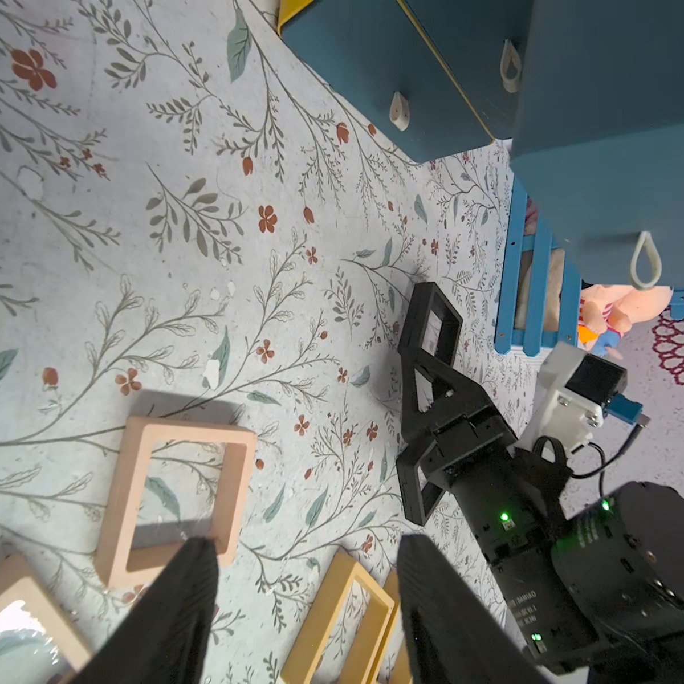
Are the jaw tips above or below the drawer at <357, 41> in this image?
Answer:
below
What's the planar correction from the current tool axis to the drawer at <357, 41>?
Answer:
2.5 centimetres right, 13.5 centimetres up
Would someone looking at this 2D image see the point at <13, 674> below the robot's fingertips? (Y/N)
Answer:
Y
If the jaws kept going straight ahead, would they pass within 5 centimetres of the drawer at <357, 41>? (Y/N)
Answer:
N
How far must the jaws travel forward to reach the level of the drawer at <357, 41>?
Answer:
22.3 centimetres
